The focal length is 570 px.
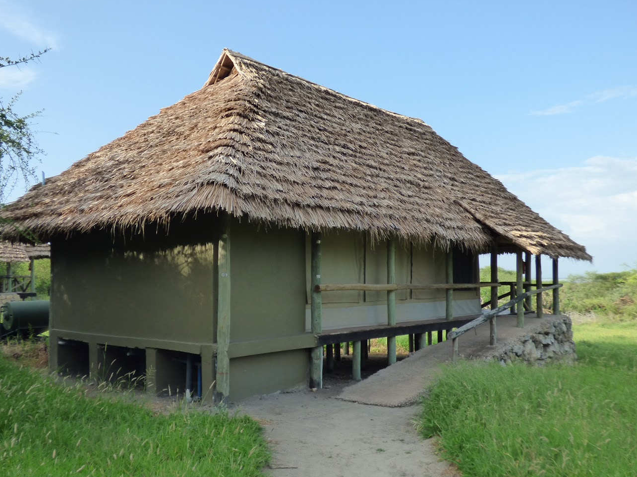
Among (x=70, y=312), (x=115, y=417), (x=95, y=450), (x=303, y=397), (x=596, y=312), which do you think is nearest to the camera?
(x=95, y=450)

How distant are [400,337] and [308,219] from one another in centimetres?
1076

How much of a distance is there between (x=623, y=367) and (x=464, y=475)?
5.59m

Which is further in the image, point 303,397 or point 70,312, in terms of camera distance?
point 70,312

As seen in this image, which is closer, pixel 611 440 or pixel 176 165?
pixel 611 440

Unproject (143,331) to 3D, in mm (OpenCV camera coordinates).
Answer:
(-2526, 1344, 8070)

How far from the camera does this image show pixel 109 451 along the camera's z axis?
14.1ft

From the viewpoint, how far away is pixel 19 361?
1051cm

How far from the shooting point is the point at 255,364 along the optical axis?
7.64m

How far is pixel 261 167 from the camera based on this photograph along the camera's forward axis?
7.47m

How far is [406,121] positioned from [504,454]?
10422mm

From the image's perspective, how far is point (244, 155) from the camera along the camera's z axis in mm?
7442

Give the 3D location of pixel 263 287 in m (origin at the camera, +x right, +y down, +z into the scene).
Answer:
(-0.76, 0.67, 7.82)

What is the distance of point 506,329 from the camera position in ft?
36.8

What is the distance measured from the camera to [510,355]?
9.90m

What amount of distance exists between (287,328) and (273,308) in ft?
1.34

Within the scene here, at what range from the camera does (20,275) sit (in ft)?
81.3

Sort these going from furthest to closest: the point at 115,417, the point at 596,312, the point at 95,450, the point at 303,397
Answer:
the point at 596,312, the point at 303,397, the point at 115,417, the point at 95,450

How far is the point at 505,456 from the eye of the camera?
14.4 ft

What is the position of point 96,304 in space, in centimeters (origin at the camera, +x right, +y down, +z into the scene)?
(-358, 107, 899)

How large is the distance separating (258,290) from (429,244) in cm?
478

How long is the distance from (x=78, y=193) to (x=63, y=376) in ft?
10.3
